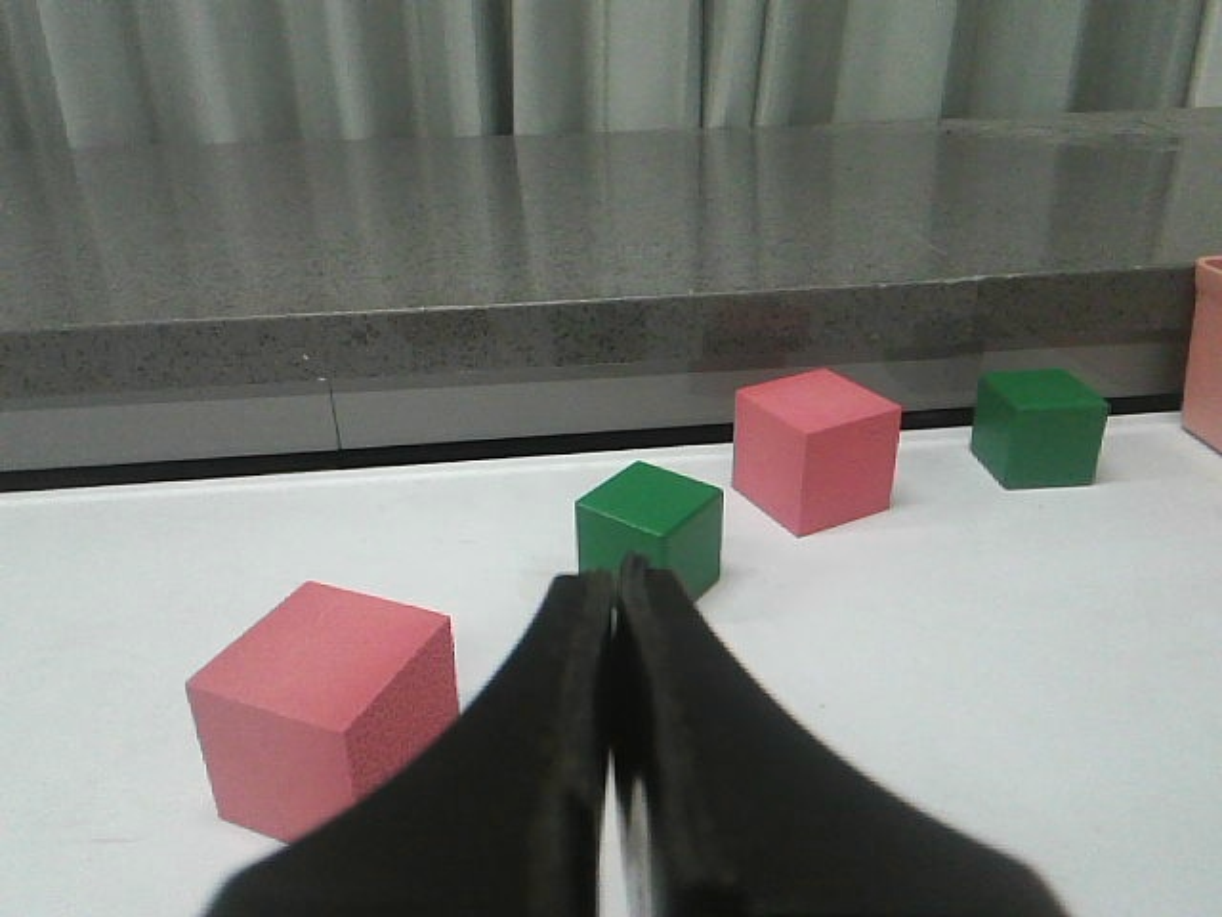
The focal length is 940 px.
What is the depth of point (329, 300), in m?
0.518
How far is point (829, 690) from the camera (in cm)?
37.1
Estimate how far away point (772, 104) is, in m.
1.020
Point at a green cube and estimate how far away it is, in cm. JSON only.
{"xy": [1037, 430], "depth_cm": 48.6}
